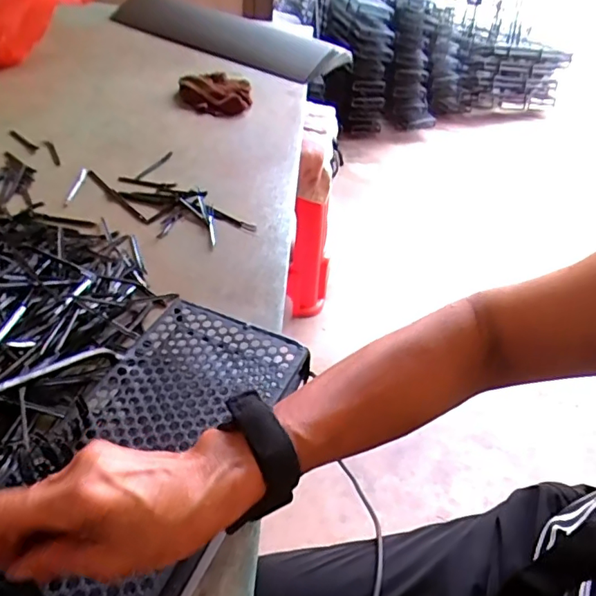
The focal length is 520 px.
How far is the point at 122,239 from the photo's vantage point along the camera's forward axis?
0.68 m

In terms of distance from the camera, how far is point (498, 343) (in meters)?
0.33

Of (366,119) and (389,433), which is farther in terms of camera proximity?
(366,119)

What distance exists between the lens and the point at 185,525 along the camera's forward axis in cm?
26.6

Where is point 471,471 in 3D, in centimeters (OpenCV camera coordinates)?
(38.5, 38.4, 114.6)

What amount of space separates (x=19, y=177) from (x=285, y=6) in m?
1.63

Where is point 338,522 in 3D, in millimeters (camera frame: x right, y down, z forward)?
(77, 430, 991)

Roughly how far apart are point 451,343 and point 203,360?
0.741ft

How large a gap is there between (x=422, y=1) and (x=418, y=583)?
1652mm

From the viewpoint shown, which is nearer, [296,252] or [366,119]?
[296,252]

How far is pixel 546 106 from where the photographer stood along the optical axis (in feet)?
7.91

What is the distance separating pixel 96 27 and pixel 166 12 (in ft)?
0.64

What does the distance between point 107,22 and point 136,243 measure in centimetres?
82.1

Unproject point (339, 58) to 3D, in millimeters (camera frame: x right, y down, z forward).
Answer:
(89, -507, 1095)

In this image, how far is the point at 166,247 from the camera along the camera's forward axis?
68.8cm

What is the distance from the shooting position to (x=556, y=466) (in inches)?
47.09

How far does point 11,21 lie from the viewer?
1004 millimetres

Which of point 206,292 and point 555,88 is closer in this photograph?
point 206,292

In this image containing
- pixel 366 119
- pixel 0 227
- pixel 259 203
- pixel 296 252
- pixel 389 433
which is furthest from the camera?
pixel 366 119

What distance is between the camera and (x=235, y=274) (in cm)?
66.6

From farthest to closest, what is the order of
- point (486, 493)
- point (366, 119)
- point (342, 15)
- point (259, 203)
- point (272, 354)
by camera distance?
point (366, 119) > point (342, 15) > point (486, 493) > point (259, 203) > point (272, 354)

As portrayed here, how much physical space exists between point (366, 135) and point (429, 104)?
277 mm

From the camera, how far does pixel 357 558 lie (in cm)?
46.6
